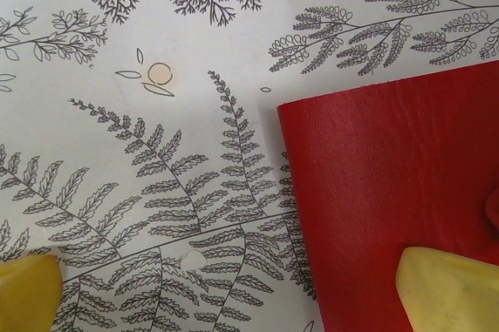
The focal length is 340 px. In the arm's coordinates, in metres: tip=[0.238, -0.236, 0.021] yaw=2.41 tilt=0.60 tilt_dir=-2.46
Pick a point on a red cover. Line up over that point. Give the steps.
Red cover: at (395, 160)
Where the gripper would land: (226, 262)
Offset right in the image ≈ 0.045 m
Offset up in the image ≈ 0.029 m
Image right, in the arm's axes = (cos(yaw), sin(yaw)) = (cos(2.41), sin(2.41)) = (-0.744, 0.668)
Image up, in the arm's axes = (-sin(yaw), cos(yaw)) = (-0.668, -0.744)
Move = offset right * image right + offset up * image up = 0.045 * (-0.744, 0.668) + 0.029 * (-0.668, -0.744) = (-0.053, 0.008) m
Goal = tip + move = (0.238, -0.236) + (-0.053, 0.008) = (0.185, -0.228) m
Length of the move = sqrt((-0.053)^2 + 0.008^2) = 0.054 m
Lined up before the move (within 0.02 m)? 0.054 >= 0.02, so no
